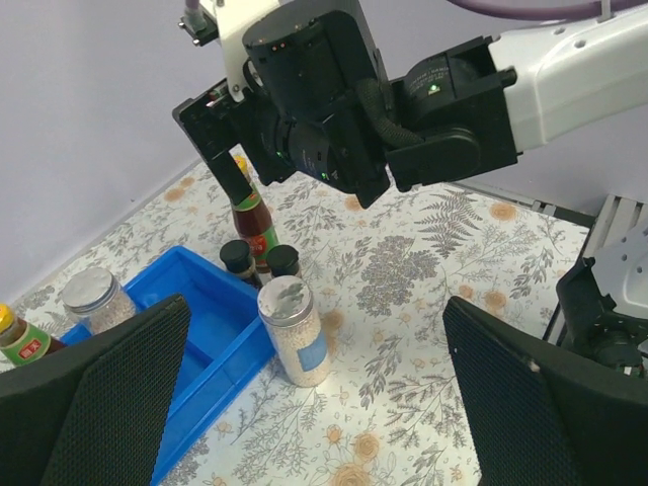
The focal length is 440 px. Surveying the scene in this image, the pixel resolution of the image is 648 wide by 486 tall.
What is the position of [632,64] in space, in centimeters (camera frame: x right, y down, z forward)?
(16.4, -9.5, 23.0)

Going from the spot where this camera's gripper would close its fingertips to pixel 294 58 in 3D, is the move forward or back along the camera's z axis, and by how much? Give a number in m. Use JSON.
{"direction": "forward", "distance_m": 0.091}

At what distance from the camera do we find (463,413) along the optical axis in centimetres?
48.7

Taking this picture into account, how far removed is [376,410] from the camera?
50.3cm

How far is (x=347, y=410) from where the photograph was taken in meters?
0.508

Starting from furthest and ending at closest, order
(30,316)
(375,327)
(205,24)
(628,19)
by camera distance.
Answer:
(30,316) > (375,327) > (205,24) > (628,19)

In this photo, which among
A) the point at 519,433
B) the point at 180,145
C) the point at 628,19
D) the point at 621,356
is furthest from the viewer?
the point at 180,145

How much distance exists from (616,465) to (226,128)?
34.3cm

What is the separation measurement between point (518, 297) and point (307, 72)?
46.4cm

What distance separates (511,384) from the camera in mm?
97

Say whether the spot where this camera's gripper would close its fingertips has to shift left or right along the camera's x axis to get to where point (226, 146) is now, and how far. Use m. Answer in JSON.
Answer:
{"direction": "left", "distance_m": 0.080}

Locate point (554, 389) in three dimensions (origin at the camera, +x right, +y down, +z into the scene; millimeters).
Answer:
(43, 27, 79)

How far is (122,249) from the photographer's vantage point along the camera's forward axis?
757 millimetres

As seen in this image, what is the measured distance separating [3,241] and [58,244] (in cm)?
8.6

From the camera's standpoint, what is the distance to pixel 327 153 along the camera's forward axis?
0.280m

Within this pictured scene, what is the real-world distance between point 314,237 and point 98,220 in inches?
16.32

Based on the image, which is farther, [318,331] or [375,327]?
[375,327]

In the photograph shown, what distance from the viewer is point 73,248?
2.548 ft

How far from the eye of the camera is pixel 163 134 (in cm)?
85.5

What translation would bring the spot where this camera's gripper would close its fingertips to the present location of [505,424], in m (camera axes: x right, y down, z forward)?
(0.044, 0.022, -0.049)

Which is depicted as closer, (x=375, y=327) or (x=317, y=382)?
(x=317, y=382)

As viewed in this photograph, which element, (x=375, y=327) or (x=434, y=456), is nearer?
(x=434, y=456)

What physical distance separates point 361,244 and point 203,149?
0.378m

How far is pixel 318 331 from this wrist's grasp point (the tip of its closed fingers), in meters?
0.340

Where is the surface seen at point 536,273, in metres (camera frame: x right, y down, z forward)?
(0.296, 0.043, 0.604)

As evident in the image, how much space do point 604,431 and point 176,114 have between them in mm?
338

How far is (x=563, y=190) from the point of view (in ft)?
2.397
